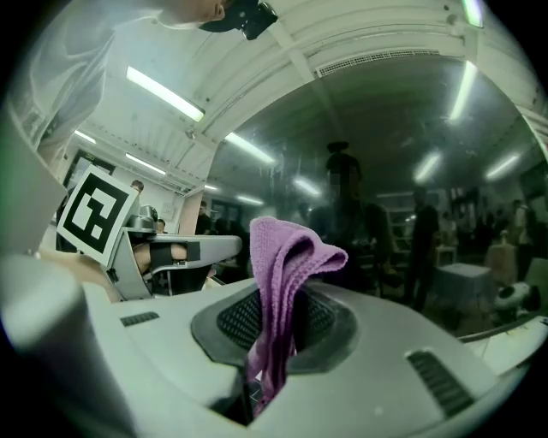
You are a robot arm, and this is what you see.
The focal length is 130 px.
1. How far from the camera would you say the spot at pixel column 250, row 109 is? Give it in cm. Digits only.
143.9
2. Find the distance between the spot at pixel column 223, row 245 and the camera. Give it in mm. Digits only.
160
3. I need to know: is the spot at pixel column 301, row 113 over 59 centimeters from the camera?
No.
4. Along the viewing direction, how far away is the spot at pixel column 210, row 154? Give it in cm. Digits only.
247.5
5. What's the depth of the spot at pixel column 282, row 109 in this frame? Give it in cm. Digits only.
39.2
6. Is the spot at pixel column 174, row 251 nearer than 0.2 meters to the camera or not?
Yes.
